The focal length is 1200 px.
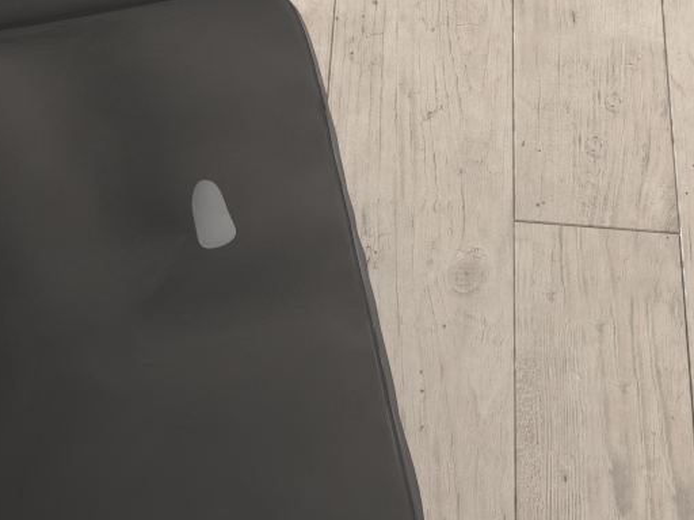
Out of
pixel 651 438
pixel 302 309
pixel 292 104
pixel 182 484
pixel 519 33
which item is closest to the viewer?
pixel 182 484

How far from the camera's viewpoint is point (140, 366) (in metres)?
0.95

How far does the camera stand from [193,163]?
1015 millimetres

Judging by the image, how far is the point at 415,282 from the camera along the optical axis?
1552 millimetres

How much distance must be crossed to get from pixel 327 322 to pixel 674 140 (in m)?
0.83

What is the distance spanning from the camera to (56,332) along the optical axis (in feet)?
3.15

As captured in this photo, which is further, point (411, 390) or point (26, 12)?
point (411, 390)

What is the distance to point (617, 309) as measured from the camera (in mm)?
1553

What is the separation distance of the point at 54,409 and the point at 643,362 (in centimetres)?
84

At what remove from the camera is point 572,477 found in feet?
4.84

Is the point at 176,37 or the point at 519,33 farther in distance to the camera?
the point at 519,33

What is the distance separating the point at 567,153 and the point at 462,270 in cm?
23

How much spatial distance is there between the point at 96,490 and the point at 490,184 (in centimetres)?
83

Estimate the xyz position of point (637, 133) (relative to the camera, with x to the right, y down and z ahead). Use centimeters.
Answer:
(40, -17, 165)

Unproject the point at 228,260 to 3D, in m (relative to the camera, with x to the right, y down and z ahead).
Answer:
(-0.10, 0.00, 0.99)

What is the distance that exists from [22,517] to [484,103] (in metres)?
0.95

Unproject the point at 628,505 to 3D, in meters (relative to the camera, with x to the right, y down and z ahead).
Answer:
(0.33, 0.28, 1.47)

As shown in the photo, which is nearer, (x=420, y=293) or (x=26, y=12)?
(x=26, y=12)

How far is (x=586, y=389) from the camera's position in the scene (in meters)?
1.51

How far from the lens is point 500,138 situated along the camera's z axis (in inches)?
64.3

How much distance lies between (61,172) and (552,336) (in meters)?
0.74

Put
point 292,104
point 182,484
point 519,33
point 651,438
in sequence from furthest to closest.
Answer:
point 519,33 > point 651,438 > point 292,104 > point 182,484

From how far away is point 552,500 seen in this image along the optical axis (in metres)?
1.46
